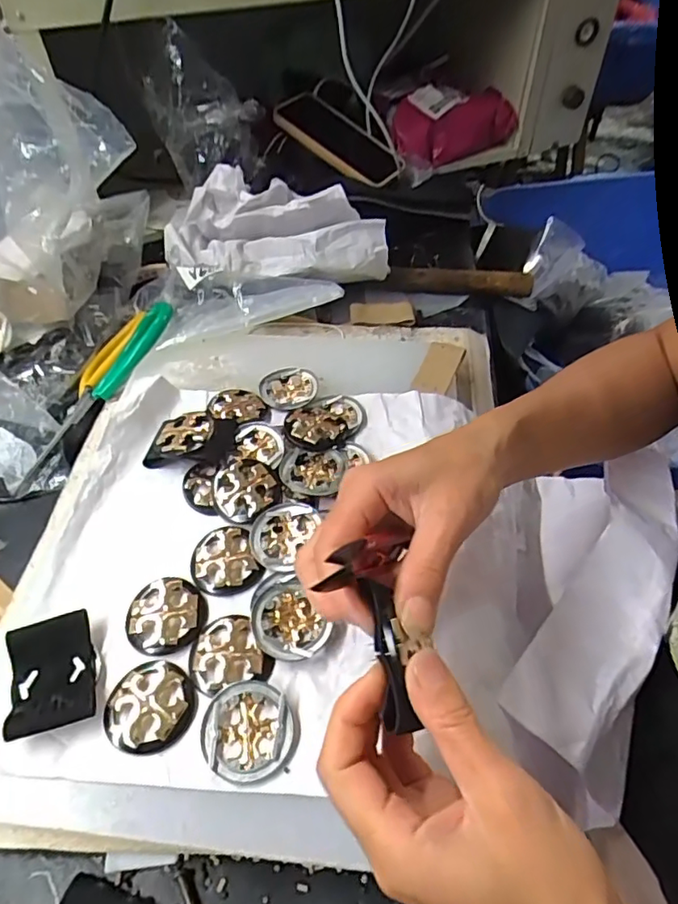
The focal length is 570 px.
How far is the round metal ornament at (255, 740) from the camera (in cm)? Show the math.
Opposite edges: (248, 681), (248, 786)
Physical span: about 5.2 cm
Span in the image = 786 - 681 = 105 px
Distance from the camera = focal length * physical span / span in the image = 570 * 5.2 / 105 = 28.2 cm
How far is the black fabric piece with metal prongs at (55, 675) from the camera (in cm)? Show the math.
Opposite edges: (84, 610), (6, 741)
Physical span: about 7.9 cm
Span in the image = sqrt((84 - 6)^2 + (741 - 610)^2) = 152 px
Distance from the camera = focal length * physical span / span in the image = 570 * 7.9 / 152 = 29.6 cm
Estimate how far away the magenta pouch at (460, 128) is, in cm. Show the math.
Opposite edges: (397, 153), (510, 102)
Physical span: about 16.3 cm
Span in the image = sqrt((510 - 397)^2 + (153 - 102)^2) = 124 px
Distance from the camera = focal length * physical span / span in the image = 570 * 16.3 / 124 = 74.9 cm
